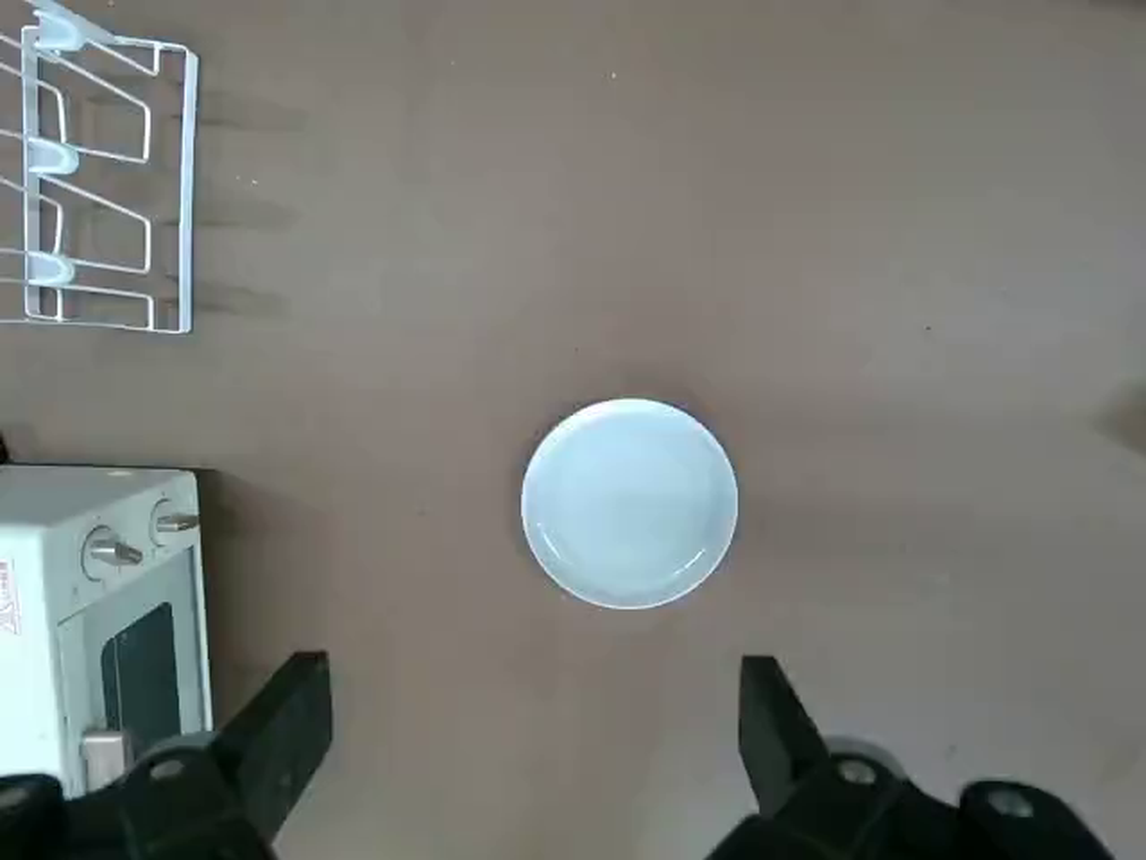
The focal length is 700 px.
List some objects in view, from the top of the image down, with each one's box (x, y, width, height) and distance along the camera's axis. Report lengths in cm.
1. white wire dish rack: [0, 0, 199, 333]; 58.0 cm
2. white plate: [521, 400, 217, 209]; 60.4 cm
3. white toaster oven: [0, 466, 211, 330]; 47.2 cm

